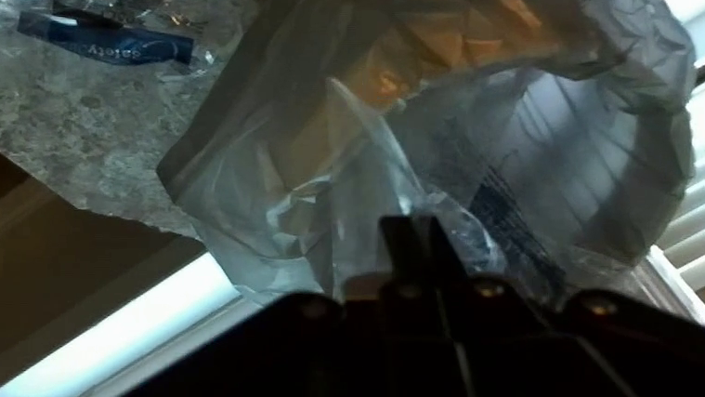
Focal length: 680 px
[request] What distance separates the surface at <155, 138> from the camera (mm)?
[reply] 590
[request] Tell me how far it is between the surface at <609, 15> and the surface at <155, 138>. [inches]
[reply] 15.9
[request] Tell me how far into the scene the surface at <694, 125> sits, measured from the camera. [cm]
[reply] 63.5
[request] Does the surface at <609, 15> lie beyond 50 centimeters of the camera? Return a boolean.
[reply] false
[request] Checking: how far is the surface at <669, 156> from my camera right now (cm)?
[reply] 37.3
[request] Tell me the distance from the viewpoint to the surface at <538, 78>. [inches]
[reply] 17.2
